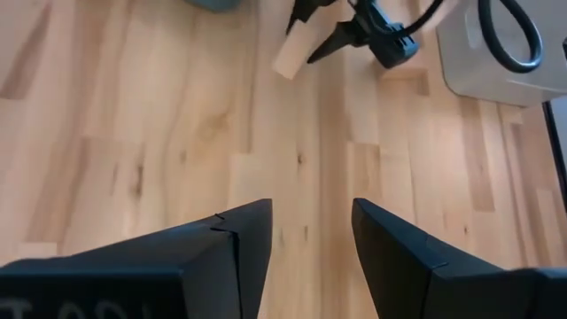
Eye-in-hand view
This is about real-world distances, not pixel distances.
the spot at (x=30, y=120) → the spot at (x=357, y=214) length	286mm
closer: the spot at (x=139, y=50) or the spot at (x=30, y=120)	The spot at (x=30, y=120)
the spot at (x=264, y=97) depth value	315mm
depth at the spot at (x=369, y=57)	375mm
the spot at (x=357, y=214) vs the spot at (x=417, y=190) nearer camera	The spot at (x=357, y=214)
3D distance between the spot at (x=369, y=57) and the spot at (x=264, y=97)	161mm
the spot at (x=435, y=233) depth	341mm
